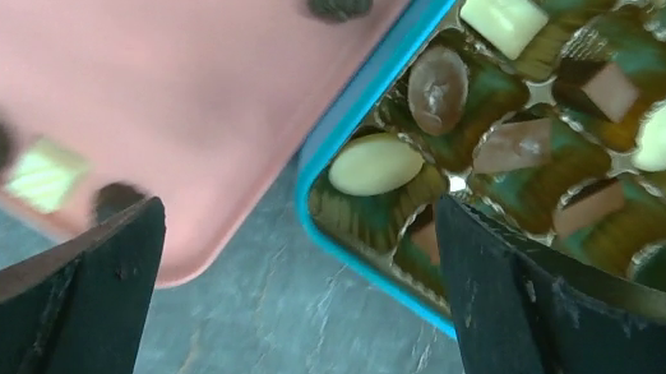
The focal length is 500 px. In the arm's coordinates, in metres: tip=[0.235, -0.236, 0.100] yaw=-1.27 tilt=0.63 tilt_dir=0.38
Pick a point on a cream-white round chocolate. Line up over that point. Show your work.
Cream-white round chocolate: pixel (378, 162)
Spot straight below the gripper: (305, 173)
Gap right in the picture ≈ 0.028 m
Gap up in the picture ≈ -0.004 m
Picture right, in the arm's axes = (cos(yaw), sin(yaw)) = (cos(-1.27), sin(-1.27)) = (0.296, -0.955)
Picture up, in the arm's axes = (-sin(yaw), cos(yaw)) = (0.955, 0.296)
Move = gap right × picture right + gap up × picture up = 0.028 × (0.296, -0.955) + (-0.004) × (0.955, 0.296) = (0.004, -0.028) m
New position = tip + move = (0.235, -0.236) + (0.004, -0.028) = (0.239, -0.264) m
Length of the move = √(0.004² + (-0.028)²) = 0.028 m
Lined up already (within 0.02 m)? 0.028 ≥ 0.02, so no
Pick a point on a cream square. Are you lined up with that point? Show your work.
Cream square: pixel (496, 9)
Spot straight below the gripper: (305, 173)
Gap right in the picture ≈ 0.072 m
Gap up in the picture ≈ 0.057 m
Picture right, in the arm's axes = (cos(yaw), sin(yaw)) = (cos(-1.27), sin(-1.27)) = (0.296, -0.955)
Picture up, in the arm's axes = (-sin(yaw), cos(yaw)) = (0.955, 0.296)
Move = gap right × picture right + gap up × picture up = 0.072 × (0.296, -0.955) + 0.057 × (0.955, 0.296) = (0.076, -0.052) m
New position = tip + move = (0.235, -0.236) + (0.076, -0.052) = (0.311, -0.288) m
Length of the move = √(0.076² + (-0.052)²) = 0.092 m
Lined up (within 0.02 m)? 0.092 ≥ 0.02, so no
